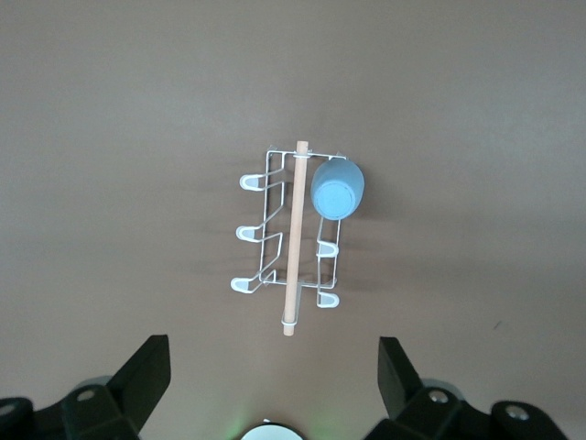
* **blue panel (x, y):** No blue panel in this image
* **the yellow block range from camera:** Not visible
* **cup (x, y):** (338, 188)
